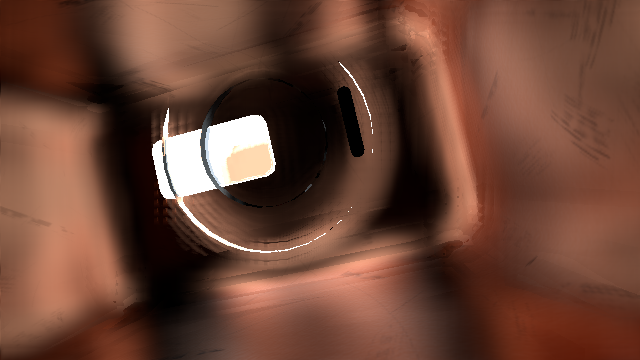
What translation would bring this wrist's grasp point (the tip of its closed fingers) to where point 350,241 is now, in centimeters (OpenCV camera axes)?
(-0.2, -0.4, -9.9)

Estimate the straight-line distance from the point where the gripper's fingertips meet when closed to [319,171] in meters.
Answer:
0.10

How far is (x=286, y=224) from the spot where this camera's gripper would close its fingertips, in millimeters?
96

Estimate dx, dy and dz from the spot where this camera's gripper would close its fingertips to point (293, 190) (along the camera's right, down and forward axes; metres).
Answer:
(-0.013, -0.013, -0.095)

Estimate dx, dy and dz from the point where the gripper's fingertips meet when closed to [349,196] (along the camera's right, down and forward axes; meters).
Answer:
(-0.002, -0.012, -0.097)

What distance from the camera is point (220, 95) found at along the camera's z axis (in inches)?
2.45

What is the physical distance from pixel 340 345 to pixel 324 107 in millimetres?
44

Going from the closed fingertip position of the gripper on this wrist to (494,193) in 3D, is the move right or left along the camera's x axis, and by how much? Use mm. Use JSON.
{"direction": "right", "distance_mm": 17}

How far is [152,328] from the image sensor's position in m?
0.05

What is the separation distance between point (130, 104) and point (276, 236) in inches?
1.49

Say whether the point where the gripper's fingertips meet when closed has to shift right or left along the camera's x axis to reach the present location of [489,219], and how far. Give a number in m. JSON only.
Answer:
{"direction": "right", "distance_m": 0.017}

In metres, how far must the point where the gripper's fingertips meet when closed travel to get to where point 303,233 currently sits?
0.10

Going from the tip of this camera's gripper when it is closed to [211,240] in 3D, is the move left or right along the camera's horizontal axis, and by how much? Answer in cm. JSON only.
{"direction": "left", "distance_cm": 2.9}

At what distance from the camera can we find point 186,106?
6.5 centimetres

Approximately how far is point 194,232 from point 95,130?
1.07 inches

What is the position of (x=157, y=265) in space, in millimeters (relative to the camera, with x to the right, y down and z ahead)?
(-32, 17, 66)

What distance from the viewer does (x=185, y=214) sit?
0.07 meters
